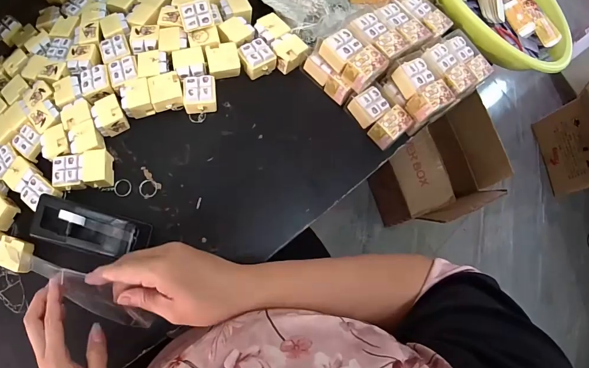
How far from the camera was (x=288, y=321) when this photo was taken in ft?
0.812

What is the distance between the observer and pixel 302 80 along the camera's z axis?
1.768 ft

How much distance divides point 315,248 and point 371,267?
0.238m

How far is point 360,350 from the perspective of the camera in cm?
22.5

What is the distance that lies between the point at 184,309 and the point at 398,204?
897mm

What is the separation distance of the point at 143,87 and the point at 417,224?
3.056 ft

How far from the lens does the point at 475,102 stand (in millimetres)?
994

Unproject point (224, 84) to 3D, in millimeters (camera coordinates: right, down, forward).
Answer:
(-99, -149, 517)

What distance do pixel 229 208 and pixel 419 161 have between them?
66.1 centimetres

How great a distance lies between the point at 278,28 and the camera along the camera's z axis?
50.8cm

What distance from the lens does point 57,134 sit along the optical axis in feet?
1.383

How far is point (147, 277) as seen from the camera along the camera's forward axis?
0.864 feet

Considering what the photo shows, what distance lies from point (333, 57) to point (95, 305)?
0.433m

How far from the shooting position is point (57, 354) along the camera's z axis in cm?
24.4

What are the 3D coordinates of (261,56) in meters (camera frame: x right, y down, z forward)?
(-0.041, -0.183, 0.495)

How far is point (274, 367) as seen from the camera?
214mm

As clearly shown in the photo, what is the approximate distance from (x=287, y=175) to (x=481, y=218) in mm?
1011

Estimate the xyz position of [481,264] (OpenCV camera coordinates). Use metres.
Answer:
(0.690, 0.263, 1.166)
